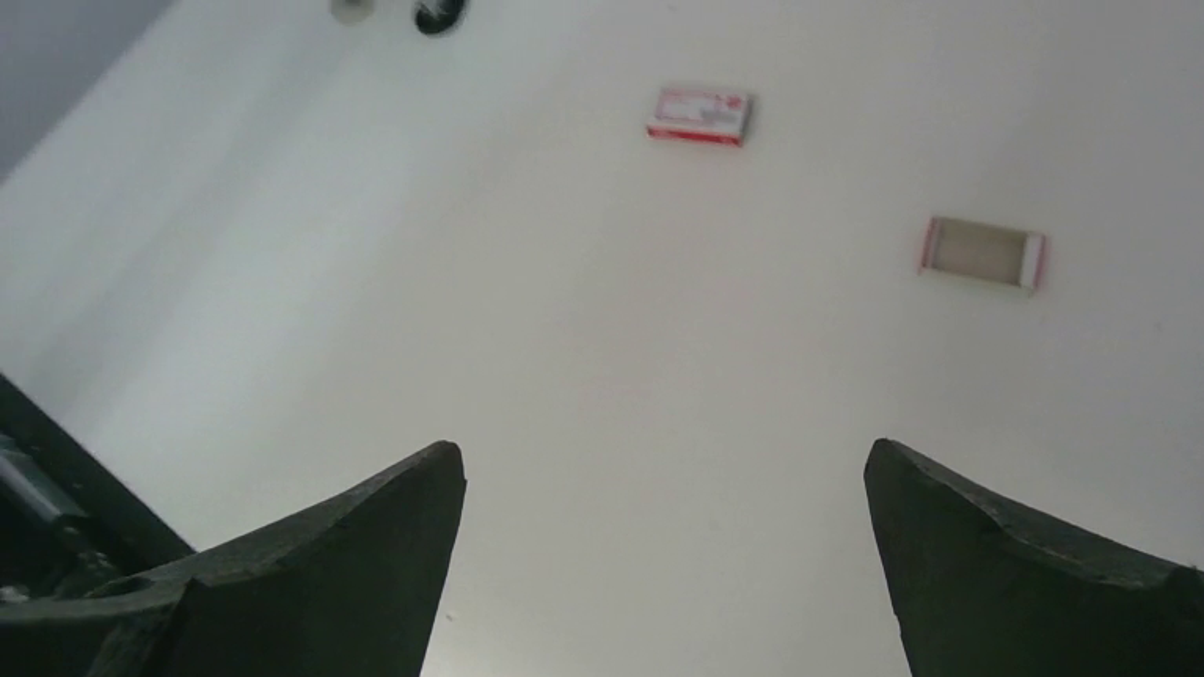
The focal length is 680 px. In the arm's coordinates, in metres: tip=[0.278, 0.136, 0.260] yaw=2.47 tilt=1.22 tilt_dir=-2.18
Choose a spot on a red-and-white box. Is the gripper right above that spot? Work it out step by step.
Red-and-white box: at (700, 113)
Spot straight below the gripper: (749, 545)
Error right in the image ≈ -0.020 m
Error up in the image ≈ 0.296 m
Image right, in the arm's axes = (cos(yaw), sin(yaw)) = (cos(2.47), sin(2.47)) = (-0.783, 0.622)
Image up, in the arm's axes = (-sin(yaw), cos(yaw)) = (-0.622, -0.783)
Move = error right × image right + error up × image up = -0.020 × (-0.783, 0.622) + 0.296 × (-0.622, -0.783) = (-0.168, -0.244) m
New position = tip + move = (0.278, 0.136) + (-0.168, -0.244) = (0.110, -0.108) m
Distance to move = √((-0.168)² + (-0.244)²) = 0.296 m
Lined up (within 0.02 m)? 0.296 ≥ 0.02, so no
